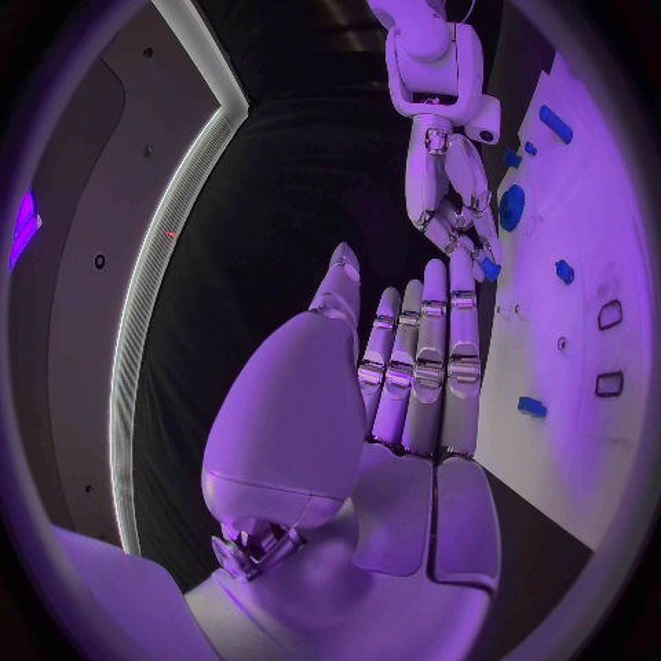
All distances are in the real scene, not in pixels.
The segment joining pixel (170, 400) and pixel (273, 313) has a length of 0.748 metres.
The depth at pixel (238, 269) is 0.733 metres.
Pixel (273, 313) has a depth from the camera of 0.656 metres.
